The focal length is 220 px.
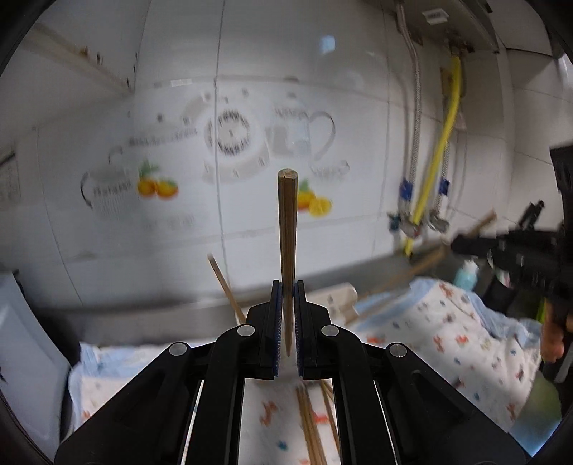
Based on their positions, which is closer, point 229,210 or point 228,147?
point 228,147

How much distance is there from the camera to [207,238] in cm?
33.9

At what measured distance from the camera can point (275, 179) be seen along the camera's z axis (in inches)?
13.53

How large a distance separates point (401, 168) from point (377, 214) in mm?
120

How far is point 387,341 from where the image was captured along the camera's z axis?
1.295 feet

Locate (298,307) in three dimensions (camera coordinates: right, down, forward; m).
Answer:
(0.005, 0.036, 0.099)

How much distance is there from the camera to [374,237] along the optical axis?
0.479m

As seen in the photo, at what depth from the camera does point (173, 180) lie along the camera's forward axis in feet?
0.932

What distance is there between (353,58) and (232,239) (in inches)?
15.58

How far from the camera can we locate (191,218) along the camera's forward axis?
1.040 ft

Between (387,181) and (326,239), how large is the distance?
7.28 inches

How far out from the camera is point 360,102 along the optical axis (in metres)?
0.340

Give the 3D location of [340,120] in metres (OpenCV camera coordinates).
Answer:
(0.089, -0.193, 0.342)

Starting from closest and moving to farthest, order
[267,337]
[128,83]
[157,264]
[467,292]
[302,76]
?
1. [267,337]
2. [128,83]
3. [302,76]
4. [157,264]
5. [467,292]

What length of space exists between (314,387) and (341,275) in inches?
9.28

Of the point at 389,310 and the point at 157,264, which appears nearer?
the point at 157,264

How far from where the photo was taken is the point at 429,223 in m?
0.499

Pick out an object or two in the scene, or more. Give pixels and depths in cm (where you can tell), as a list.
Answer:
- single wooden chopstick [287, 229]
- patterned cloth [448, 333]: 38.2 cm
- tiled wall [107, 222]: 26.1 cm
